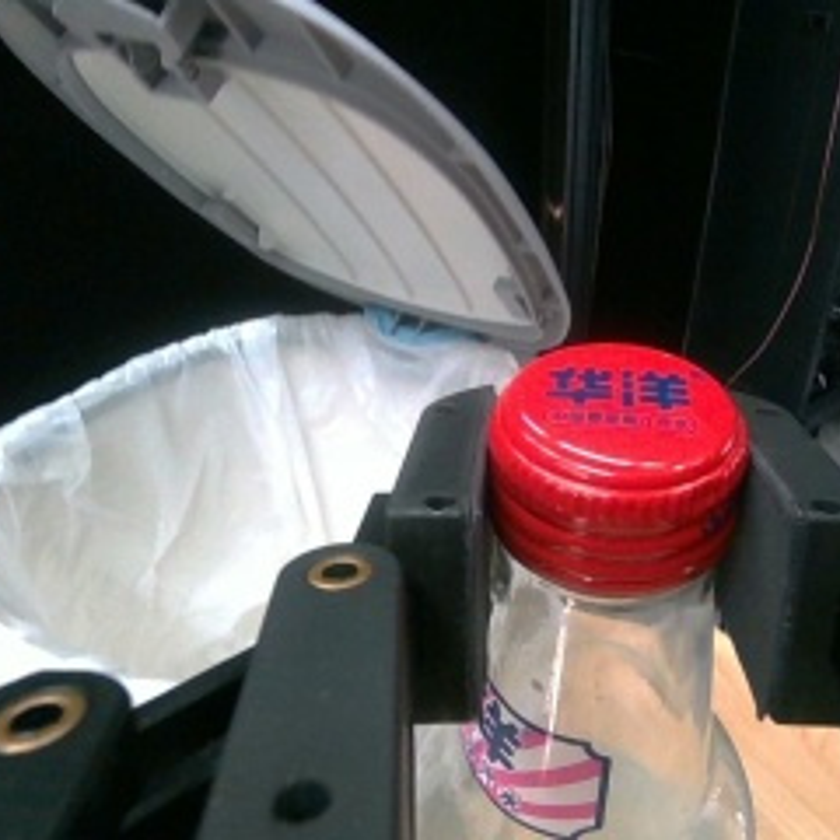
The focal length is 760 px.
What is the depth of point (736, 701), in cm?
47.8
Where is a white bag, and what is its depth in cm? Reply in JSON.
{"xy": [96, 544], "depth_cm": 32.8}
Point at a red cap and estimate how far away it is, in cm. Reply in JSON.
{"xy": [621, 428], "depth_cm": 8.6}
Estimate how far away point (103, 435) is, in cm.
32.2
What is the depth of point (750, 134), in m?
1.403
